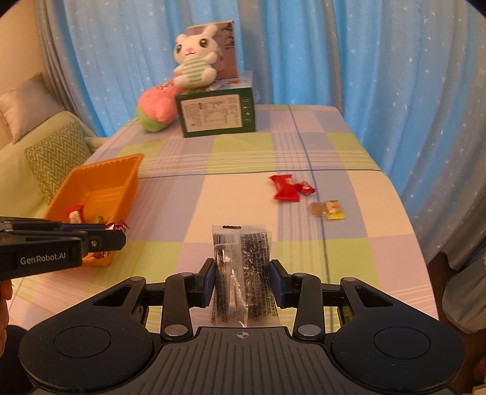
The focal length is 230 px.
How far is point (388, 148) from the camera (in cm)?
73.7
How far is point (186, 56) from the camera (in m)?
0.48
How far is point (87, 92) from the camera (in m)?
1.08
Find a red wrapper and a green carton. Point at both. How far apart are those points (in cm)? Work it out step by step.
Red wrapper: at (285, 190), depth ≈ 38.9 cm
Green carton: at (218, 108), depth ≈ 54.1 cm
Difference across the image ≈ 26.2 cm
Depth difference = 54.1 - 38.9 = 15.2 cm
Total distance = √(difference across the image² + depth difference²) = √(26.2² + 15.2²) = 30.3 cm
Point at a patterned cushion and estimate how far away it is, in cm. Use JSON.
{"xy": [53, 158], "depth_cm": 92.1}
